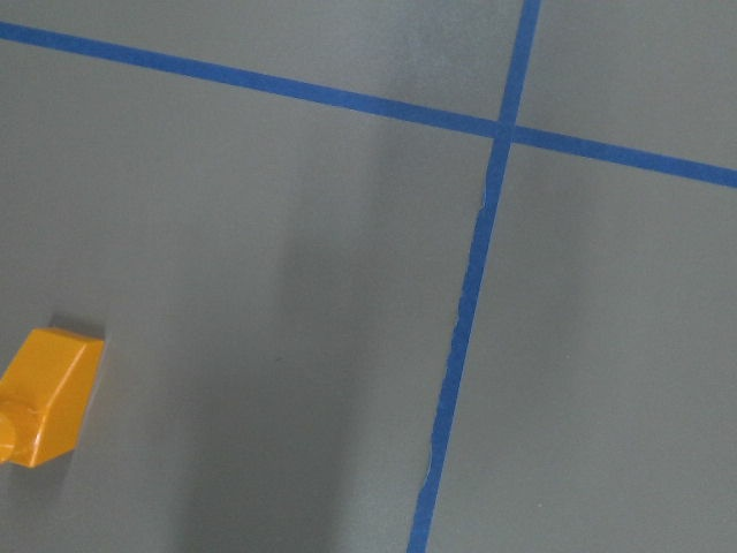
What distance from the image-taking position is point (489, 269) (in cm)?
30.0

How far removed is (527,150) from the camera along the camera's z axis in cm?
30.3

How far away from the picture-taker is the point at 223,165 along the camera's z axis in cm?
30.5

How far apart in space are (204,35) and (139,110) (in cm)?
5.7

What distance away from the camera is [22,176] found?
307 mm

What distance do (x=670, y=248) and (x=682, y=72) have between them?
0.101 m

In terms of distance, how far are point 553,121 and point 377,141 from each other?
0.331ft

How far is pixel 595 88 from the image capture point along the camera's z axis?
0.303 metres

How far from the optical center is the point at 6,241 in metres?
0.306

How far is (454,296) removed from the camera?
30.0cm

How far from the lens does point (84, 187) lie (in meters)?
0.306

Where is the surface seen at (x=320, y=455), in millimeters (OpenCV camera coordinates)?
(-27, 101, 297)

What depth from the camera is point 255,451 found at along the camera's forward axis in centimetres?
29.8

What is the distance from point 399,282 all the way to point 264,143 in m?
0.111

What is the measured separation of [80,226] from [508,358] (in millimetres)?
255

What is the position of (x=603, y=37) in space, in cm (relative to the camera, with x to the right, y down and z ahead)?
(13.4, -13.6, 30.5)

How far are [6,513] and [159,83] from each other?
260mm

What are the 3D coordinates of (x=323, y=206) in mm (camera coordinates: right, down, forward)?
(-27, -39, 303)
